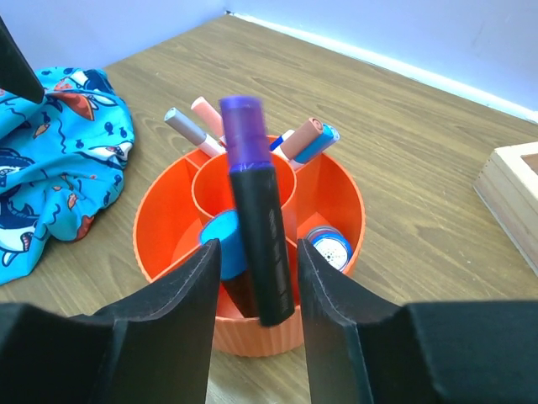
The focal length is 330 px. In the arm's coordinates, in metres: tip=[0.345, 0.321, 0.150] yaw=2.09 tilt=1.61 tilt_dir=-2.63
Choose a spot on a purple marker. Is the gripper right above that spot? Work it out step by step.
Purple marker: pixel (253, 174)
Going straight down, the gripper lands at: (257, 247)
Error right in the image ≈ 0.001 m
Error up in the image ≈ 0.013 m
Image right, in the arm's axes = (cos(yaw), sin(yaw)) = (cos(2.09), sin(2.09)) = (-0.496, 0.868)
Image up, in the arm's axes = (-sin(yaw), cos(yaw)) = (-0.868, -0.496)
Move = error right × image right + error up × image up = 0.001 × (-0.496, 0.868) + 0.013 × (-0.868, -0.496) = (-0.012, -0.006) m
Target = tip + move = (0.345, 0.321) + (-0.012, -0.006) = (0.333, 0.315) m
Distance to move = √((-0.012)² + (-0.006)²) = 0.013 m
Lined up (within 0.02 m)? 0.013 < 0.02, so yes
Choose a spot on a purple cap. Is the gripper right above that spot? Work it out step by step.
Purple cap: pixel (241, 111)
Going straight down, the gripper lands at: (257, 247)
Error right in the image ≈ -0.003 m
Error up in the image ≈ 0.031 m
Image right, in the arm's axes = (cos(yaw), sin(yaw)) = (cos(2.09), sin(2.09)) = (-0.496, 0.868)
Image up, in the arm's axes = (-sin(yaw), cos(yaw)) = (-0.868, -0.496)
Move = error right × image right + error up × image up = -0.003 × (-0.496, 0.868) + 0.031 × (-0.868, -0.496) = (-0.025, -0.018) m
Target = tip + move = (0.345, 0.321) + (-0.025, -0.018) = (0.320, 0.303) m
Distance to move = √((-0.025)² + (-0.018)²) = 0.031 m
Lined up (within 0.02 m)? 0.031 ≥ 0.02, so no
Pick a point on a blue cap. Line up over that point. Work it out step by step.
Blue cap: pixel (223, 227)
Going straight down, the gripper lands at: (257, 247)
Error right in the image ≈ -0.016 m
Error up in the image ≈ 0.009 m
Image right, in the arm's axes = (cos(yaw), sin(yaw)) = (cos(2.09), sin(2.09)) = (-0.496, 0.868)
Image up, in the arm's axes = (-sin(yaw), cos(yaw)) = (-0.868, -0.496)
Move = error right × image right + error up × image up = -0.016 × (-0.496, 0.868) + 0.009 × (-0.868, -0.496) = (0.000, -0.018) m
Target = tip + move = (0.345, 0.321) + (0.000, -0.018) = (0.345, 0.303) m
Distance to move = √(0.000² + (-0.018)²) = 0.018 m
Lined up before moving (within 0.02 m)? 0.018 < 0.02, so yes
